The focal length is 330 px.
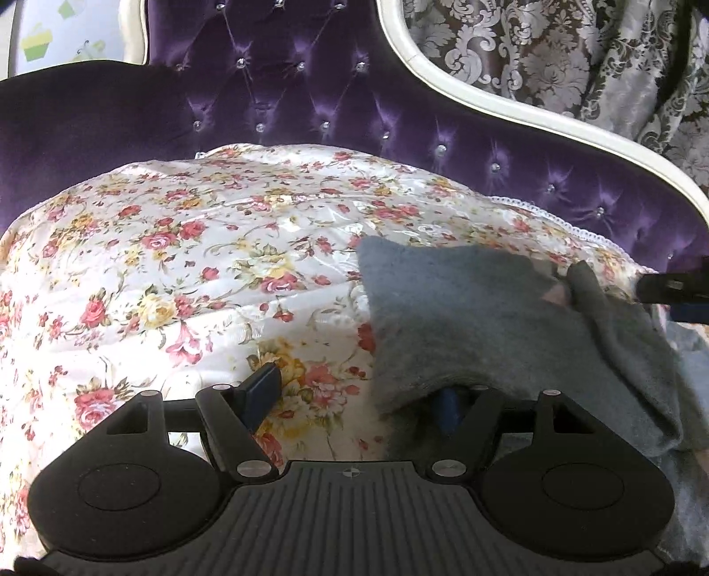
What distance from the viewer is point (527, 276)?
9.19 inches

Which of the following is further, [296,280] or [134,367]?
[296,280]

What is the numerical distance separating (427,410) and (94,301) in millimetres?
207

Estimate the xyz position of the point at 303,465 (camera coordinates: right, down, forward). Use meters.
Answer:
(-0.010, 0.036, 0.063)

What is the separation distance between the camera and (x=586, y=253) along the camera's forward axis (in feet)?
1.11

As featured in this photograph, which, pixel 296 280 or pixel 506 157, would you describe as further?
pixel 506 157

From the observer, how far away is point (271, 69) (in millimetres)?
426

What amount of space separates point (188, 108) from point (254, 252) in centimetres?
38.3

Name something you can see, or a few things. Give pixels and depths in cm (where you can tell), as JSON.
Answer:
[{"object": "flowered bedspread", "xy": [186, 275], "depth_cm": 19.3}, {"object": "purple tufted sofa", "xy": [309, 102], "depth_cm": 46.1}, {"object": "small grey knit garment", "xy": [465, 319]}, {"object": "dark purple armrest", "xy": [66, 115]}]

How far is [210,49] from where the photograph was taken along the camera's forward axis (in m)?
0.38

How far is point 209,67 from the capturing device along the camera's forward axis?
395mm

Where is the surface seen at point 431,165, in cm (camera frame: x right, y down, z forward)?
(12.8, -20.7, 48.1)

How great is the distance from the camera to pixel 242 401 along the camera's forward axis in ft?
0.34

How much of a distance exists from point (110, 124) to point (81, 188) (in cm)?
11.1

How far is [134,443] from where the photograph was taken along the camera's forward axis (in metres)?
0.06

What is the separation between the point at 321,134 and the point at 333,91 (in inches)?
3.01

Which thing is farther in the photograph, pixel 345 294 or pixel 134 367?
pixel 345 294

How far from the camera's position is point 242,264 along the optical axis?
20.6 centimetres
